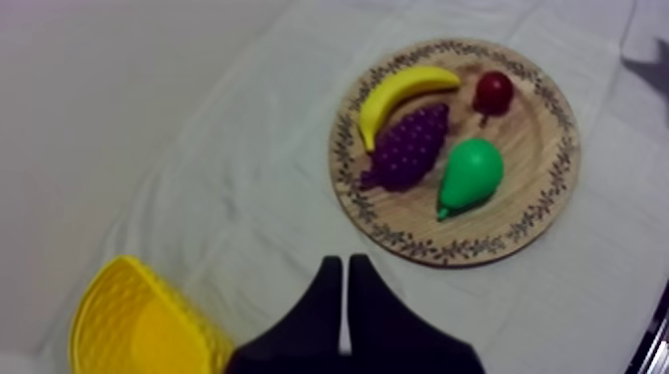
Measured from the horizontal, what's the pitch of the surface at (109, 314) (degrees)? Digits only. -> 86
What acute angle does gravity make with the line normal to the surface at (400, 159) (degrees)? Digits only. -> 40
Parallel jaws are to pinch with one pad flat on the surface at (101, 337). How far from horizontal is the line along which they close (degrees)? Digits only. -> 5
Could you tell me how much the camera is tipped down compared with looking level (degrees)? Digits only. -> 62
